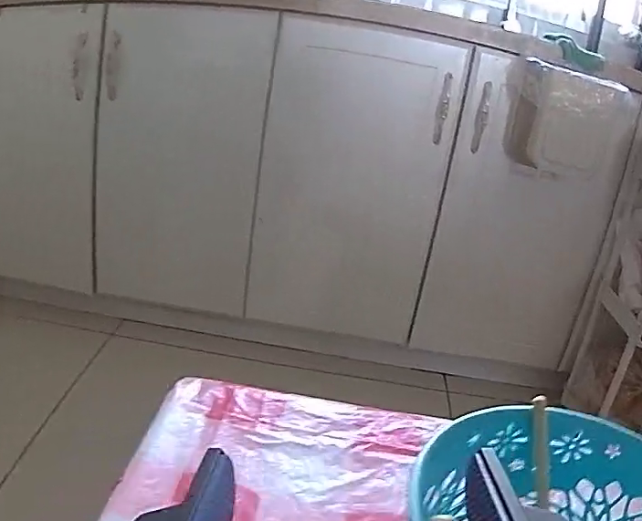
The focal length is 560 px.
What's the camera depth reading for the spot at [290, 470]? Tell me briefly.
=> I'd say 361 mm.
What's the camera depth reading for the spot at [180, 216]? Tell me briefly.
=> I'd say 1175 mm.
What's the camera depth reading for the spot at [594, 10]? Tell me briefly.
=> I'd say 1298 mm.
